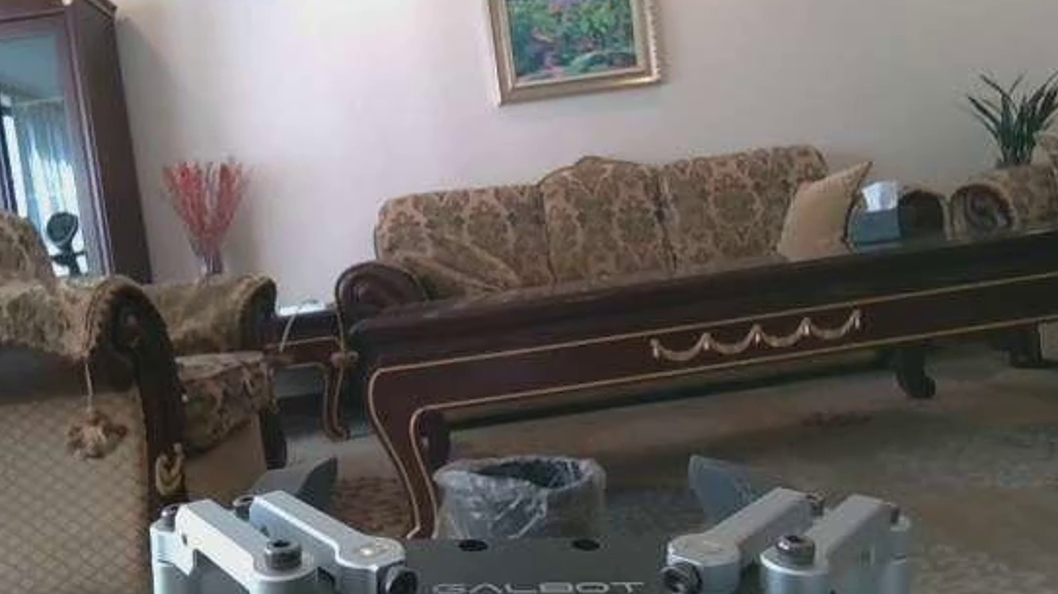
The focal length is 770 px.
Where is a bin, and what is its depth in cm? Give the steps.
Position in the image: (521, 495)
Endpoints: (442, 501), (605, 494)
Span in the image = √((605 − 442)² + (501 − 494)²) = 163 px
Actual span ≈ 24.3 cm
Depth = focal length × actual span ÷ span in the image = 770 × 24.3 ÷ 163 = 114.8 cm
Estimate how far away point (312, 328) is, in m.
2.854
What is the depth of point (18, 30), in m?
3.196
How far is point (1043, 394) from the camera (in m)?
2.177
